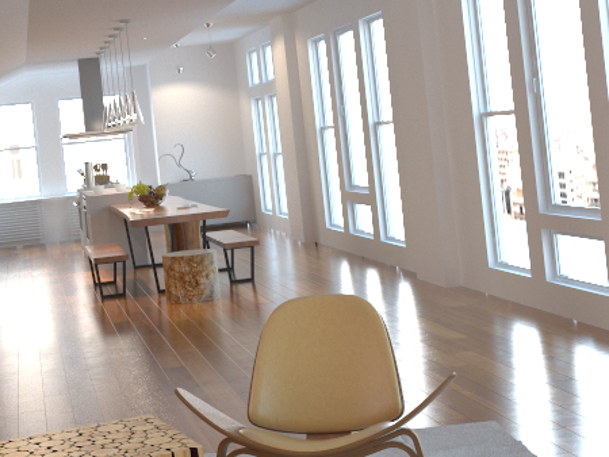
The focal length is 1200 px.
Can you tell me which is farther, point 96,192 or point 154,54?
point 154,54

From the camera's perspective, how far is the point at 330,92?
41.8 feet

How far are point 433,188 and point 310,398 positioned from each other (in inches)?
211

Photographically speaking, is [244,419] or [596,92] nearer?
[244,419]

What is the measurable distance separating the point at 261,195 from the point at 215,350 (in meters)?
9.46

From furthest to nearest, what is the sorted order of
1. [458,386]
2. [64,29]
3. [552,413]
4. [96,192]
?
[96,192]
[64,29]
[458,386]
[552,413]

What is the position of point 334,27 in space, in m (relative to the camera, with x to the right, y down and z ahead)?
(0.31, -2.06, 12.28)

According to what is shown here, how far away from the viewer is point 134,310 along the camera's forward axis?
390 inches

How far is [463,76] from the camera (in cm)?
904

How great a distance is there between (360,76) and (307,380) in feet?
24.4

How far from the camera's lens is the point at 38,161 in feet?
58.6

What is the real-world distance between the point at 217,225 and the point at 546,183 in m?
10.3

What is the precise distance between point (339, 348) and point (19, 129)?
1417 cm

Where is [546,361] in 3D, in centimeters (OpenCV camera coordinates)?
(127, 70, 663)

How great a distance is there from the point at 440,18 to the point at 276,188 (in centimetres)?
710

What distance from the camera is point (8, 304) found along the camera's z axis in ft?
36.0

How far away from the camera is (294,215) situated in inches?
575

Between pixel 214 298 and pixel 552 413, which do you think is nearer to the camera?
pixel 552 413

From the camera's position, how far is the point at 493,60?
8.76 metres

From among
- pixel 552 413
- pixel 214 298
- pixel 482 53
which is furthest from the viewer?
pixel 214 298

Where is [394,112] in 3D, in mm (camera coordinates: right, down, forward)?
(795, -1032, 10741)

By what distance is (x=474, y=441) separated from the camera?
5.18 metres

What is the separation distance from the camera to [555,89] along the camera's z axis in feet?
25.5
